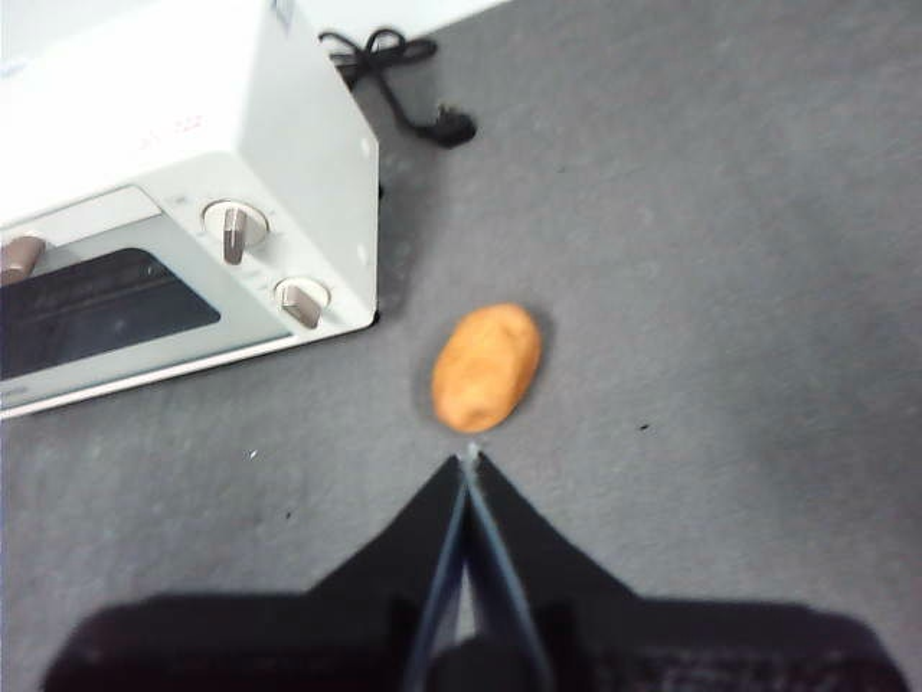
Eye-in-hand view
Report the distance the potato lies ahead of the fingertips along the gripper's heading. Answer in m.
=> 0.265 metres.
